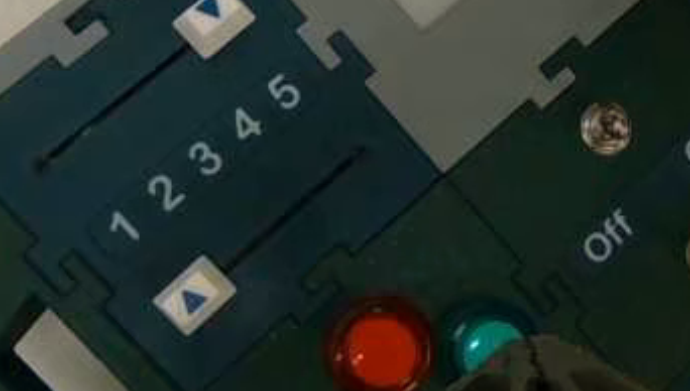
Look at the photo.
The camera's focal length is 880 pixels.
[request] Find the depth of point column 610, row 295.
(1) 265mm
(2) 803mm
(3) 1396mm
(4) 461mm
[reply] (1)
[request] Point column 547, row 222 is less than 400mm from camera, true?
(1) Yes
(2) No
[reply] (1)
[request] For the log: distance between point column 576, row 25 and point column 122, row 194?
(1) 58mm
(2) 145mm
(3) 92mm
(4) 230mm
[reply] (2)
[request] Need depth of point column 485, row 85 from the camera.
(1) 267mm
(2) 164mm
[reply] (1)
[request] camera to point column 122, row 194 distance pls
(1) 257mm
(2) 155mm
(3) 427mm
[reply] (1)
